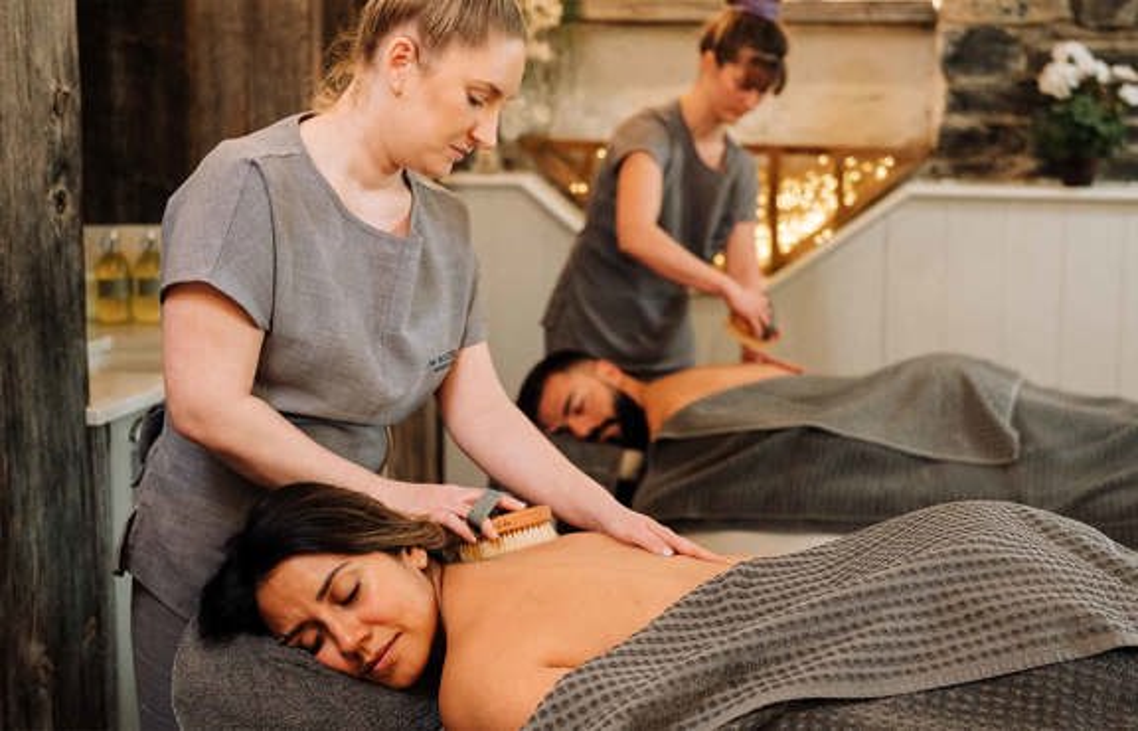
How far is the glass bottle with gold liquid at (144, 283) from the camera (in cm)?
342.8
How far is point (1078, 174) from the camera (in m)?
4.48
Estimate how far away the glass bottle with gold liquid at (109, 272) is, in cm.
340.0
